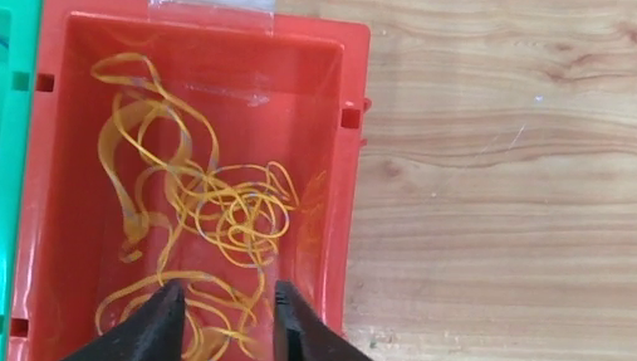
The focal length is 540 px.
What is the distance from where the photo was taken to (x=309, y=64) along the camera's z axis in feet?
0.745

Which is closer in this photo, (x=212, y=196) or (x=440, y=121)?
(x=212, y=196)

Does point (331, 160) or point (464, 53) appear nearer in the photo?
point (331, 160)

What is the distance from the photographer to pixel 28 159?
185mm

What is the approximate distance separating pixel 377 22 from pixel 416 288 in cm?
13.6

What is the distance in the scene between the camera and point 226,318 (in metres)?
0.259

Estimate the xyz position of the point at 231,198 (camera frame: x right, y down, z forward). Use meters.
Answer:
(-0.042, 0.009, 0.260)

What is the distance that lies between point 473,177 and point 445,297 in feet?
0.204

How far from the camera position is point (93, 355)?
0.086 m

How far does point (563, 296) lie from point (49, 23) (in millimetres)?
268

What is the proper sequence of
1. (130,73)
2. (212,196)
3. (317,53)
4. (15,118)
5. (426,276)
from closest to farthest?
(15,118) → (317,53) → (130,73) → (212,196) → (426,276)

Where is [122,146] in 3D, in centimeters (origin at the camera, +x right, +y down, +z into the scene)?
(-9.4, -1.6, 25.1)

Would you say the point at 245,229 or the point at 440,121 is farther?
the point at 440,121

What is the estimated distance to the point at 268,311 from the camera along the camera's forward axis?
26.4 cm

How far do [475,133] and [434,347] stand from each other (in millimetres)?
110

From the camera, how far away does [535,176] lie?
0.289 meters

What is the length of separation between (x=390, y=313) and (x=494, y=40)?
148 mm

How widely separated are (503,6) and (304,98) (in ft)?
0.365

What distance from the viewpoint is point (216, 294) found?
10.31 inches

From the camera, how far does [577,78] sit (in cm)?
29.5

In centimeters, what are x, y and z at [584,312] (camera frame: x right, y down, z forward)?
(13.5, 6.8, 28.7)

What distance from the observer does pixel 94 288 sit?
248mm

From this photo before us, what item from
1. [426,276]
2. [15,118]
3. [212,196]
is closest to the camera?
[15,118]
